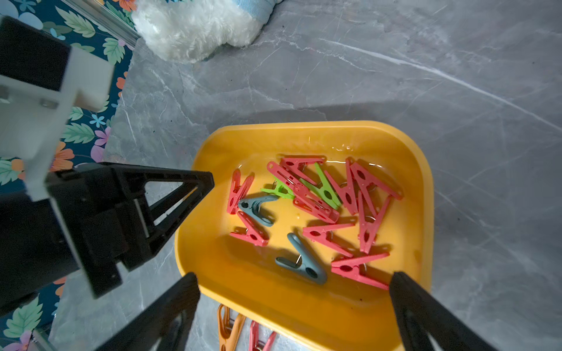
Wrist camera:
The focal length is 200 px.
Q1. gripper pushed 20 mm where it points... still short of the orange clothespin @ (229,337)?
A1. Yep.

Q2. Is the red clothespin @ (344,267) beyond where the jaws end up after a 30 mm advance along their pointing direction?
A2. Yep.

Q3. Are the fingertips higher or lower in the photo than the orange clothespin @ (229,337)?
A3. In the photo, the fingertips appear higher than the orange clothespin @ (229,337).

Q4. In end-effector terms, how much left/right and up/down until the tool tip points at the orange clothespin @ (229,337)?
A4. Approximately 72 mm left and 178 mm down.

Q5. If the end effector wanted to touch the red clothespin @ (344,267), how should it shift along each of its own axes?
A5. The gripper should go 52 mm right, 76 mm down and 70 mm forward.

